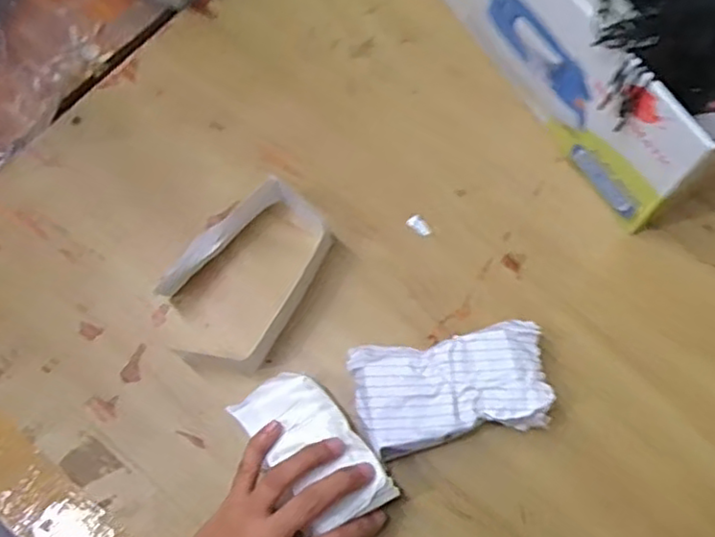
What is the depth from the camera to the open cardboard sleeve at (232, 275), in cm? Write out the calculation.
Edges: (304, 197), (183, 358)
Physical size parallel to the image plane: about 13.7 cm
Size in the image = sqrt((304 - 183)^2 + (358 - 197)^2) = 201 px
Focal length: about 670 px
Distance from the camera = focal length * physical size / size in the image = 670 * 13.7 / 201 = 45.7 cm
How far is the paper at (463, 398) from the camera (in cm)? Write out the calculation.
Edges: (354, 408), (543, 367)
Physical size parallel to the image plane: about 12.5 cm
Size in the image = sqrt((543 - 354)^2 + (408 - 367)^2) = 193 px
Distance from the camera = focal length * physical size / size in the image = 670 * 12.5 / 193 = 43.4 cm
